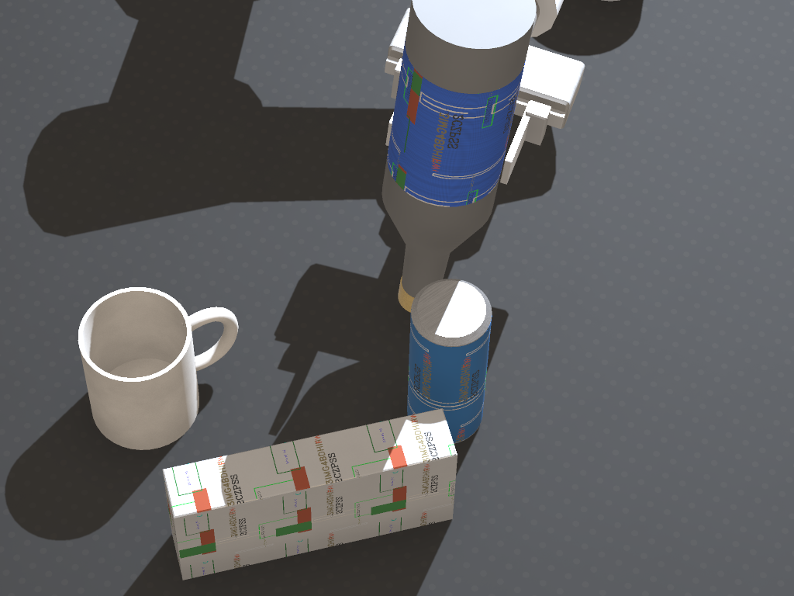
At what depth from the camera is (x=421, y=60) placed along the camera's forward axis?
132.9 cm

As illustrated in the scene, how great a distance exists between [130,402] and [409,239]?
216mm

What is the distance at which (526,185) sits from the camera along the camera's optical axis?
164.6cm

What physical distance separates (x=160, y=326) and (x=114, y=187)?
0.562ft

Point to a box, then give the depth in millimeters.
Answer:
(311, 493), 1404 millimeters

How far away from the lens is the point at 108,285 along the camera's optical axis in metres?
1.589

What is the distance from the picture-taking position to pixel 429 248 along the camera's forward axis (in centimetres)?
147.1

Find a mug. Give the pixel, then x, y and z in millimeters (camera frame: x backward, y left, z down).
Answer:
[141,349], at (-1540, 181, 36)

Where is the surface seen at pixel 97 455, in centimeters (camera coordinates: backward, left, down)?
(-150.9, 20.8, 10.9)

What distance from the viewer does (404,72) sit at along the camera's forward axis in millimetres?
1359

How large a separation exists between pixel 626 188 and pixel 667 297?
4.00 inches

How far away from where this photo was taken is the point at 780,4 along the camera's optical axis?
1.752 meters

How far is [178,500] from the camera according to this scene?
139.0cm

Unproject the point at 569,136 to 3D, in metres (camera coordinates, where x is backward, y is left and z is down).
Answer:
(-1.673, -0.132, -0.124)

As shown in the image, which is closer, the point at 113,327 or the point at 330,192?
the point at 113,327

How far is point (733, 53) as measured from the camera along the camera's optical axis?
5.651 ft

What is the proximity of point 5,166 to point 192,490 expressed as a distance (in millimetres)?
376

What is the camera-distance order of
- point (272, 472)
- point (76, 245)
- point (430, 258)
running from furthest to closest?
1. point (76, 245)
2. point (430, 258)
3. point (272, 472)

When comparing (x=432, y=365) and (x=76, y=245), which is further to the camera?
(x=76, y=245)
